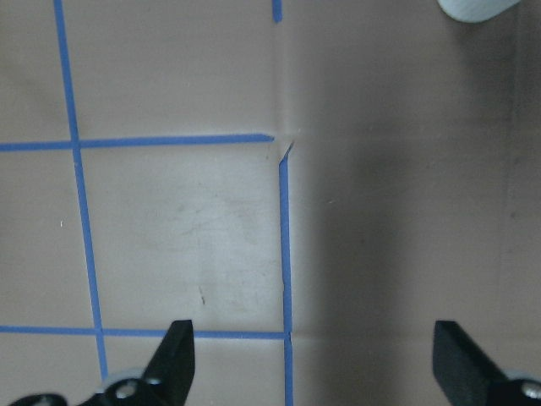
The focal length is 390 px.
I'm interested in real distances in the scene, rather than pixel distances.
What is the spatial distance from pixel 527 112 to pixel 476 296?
201 mm

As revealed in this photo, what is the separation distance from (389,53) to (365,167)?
0.385 ft

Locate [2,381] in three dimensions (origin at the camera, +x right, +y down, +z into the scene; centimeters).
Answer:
(-35.6, 23.5, 50.9)

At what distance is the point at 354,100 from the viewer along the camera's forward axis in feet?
1.336

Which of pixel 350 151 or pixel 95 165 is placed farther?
pixel 95 165

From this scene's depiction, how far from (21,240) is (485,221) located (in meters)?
0.534

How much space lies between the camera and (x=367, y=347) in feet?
1.495

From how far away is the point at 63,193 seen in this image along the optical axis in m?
0.454

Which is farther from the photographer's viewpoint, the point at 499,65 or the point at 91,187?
the point at 91,187

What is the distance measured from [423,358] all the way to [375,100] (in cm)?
29.8

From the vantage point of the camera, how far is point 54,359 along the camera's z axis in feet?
1.626

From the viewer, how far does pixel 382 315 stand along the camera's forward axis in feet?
1.466

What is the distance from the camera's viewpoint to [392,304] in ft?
1.456

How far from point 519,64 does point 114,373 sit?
57.6 cm

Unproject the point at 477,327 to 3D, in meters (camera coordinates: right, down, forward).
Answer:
(0.229, 0.142, 0.440)

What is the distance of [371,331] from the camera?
45.2cm

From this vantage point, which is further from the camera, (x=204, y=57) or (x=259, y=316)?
(x=259, y=316)

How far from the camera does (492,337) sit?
1.444ft

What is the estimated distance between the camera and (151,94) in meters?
0.425

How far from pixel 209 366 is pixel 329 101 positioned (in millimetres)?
342

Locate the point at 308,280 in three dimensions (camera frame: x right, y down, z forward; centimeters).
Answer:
(4.0, 9.0, 44.7)
